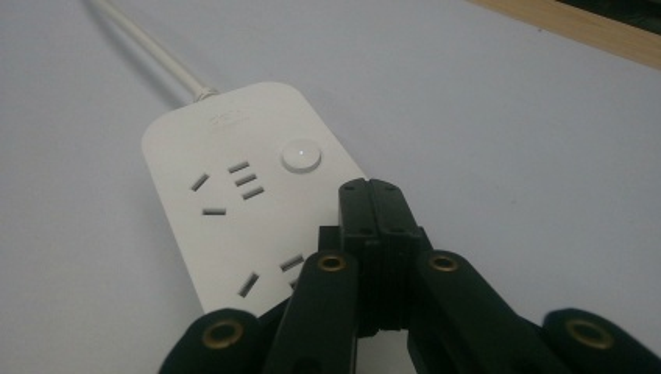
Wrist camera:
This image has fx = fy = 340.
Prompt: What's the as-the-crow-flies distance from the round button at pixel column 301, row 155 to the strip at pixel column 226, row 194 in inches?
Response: I get 1.2in.

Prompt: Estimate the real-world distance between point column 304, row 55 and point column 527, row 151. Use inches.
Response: Just about 5.5in.

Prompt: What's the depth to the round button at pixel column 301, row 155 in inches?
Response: I'd estimate 4.9in.

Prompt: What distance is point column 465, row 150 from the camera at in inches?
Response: 6.9in.

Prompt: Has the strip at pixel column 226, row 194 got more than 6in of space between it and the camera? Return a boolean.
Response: False

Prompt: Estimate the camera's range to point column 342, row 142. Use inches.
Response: Estimated at 6.8in.

